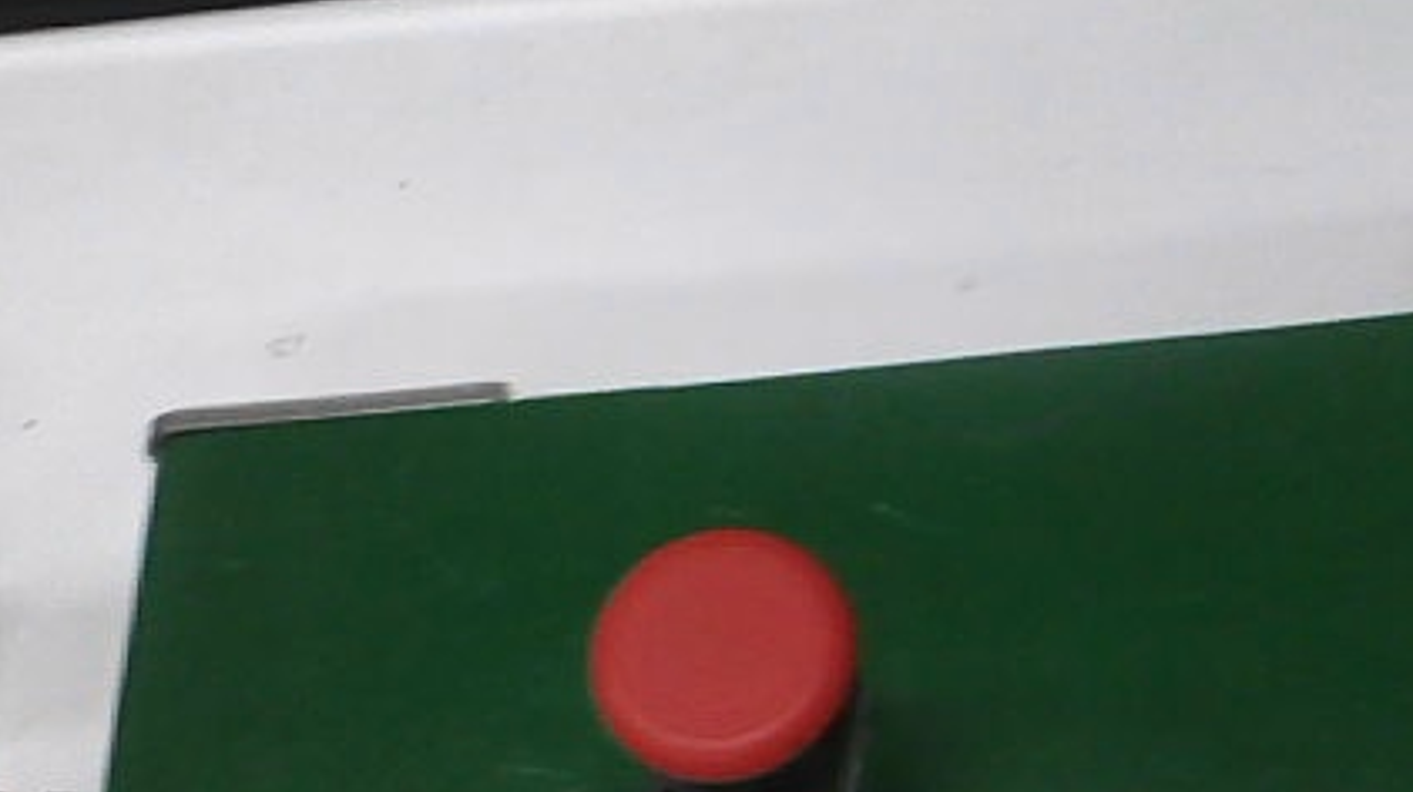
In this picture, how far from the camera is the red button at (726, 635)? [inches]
Estimated at 9.5 in.
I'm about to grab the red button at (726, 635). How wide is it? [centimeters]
Somewhere near 3.9 cm.
